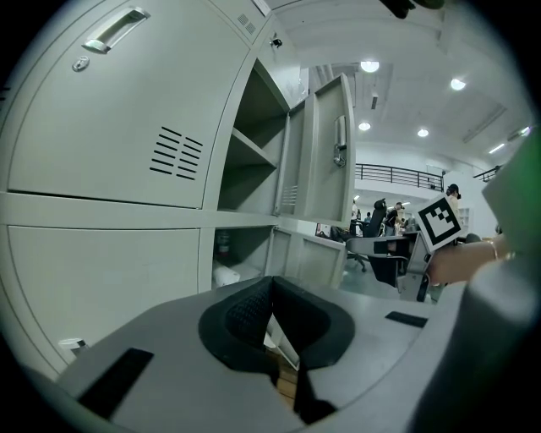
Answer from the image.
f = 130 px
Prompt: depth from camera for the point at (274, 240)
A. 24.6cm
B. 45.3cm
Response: B

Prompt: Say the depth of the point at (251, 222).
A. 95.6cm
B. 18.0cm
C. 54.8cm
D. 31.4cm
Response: D

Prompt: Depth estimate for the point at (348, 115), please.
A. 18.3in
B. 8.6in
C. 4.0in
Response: B

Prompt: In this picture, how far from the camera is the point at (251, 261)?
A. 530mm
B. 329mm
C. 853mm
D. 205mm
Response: A

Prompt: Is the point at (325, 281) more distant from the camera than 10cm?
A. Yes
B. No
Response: A

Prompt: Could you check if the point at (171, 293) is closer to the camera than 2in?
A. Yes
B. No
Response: B

